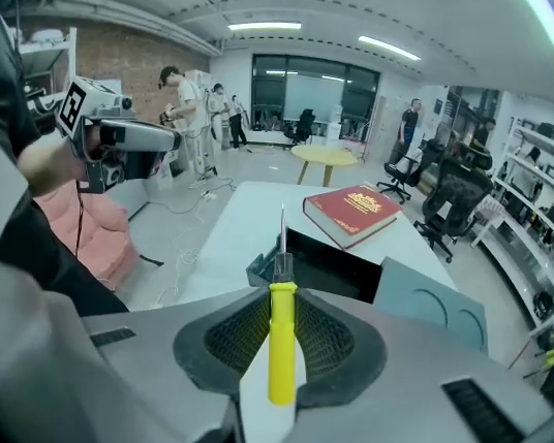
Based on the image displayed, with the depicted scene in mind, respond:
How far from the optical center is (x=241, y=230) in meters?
0.38

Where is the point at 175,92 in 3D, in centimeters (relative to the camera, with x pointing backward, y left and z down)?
(-226.4, 208.2, -255.6)

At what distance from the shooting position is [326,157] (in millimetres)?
1214

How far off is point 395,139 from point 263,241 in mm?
4851

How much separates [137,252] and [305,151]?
1.57 m

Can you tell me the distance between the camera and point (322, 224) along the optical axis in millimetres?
382

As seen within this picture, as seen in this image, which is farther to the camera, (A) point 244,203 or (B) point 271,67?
(B) point 271,67

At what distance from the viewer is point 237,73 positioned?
10.349 ft

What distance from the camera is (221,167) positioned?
2.79m

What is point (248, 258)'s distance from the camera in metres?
0.32

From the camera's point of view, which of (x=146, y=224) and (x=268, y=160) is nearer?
(x=146, y=224)

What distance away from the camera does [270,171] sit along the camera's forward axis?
274.7 cm

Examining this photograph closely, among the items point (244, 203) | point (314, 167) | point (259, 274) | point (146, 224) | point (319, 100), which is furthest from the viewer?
point (319, 100)

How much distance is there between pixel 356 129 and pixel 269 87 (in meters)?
2.76

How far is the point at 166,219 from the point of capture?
5.210 ft

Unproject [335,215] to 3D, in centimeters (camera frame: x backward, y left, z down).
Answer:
(-36.0, -13.9, -1.4)

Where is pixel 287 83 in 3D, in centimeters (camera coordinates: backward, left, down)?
(-335.6, -26.5, -373.4)

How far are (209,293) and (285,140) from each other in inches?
177.63

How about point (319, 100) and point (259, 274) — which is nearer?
point (259, 274)

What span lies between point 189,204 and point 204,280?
183.5cm

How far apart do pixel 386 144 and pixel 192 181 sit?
4619 millimetres

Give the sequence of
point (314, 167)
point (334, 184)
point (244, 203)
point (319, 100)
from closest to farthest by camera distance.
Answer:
point (244, 203) → point (334, 184) → point (314, 167) → point (319, 100)

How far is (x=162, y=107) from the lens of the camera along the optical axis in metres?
2.13
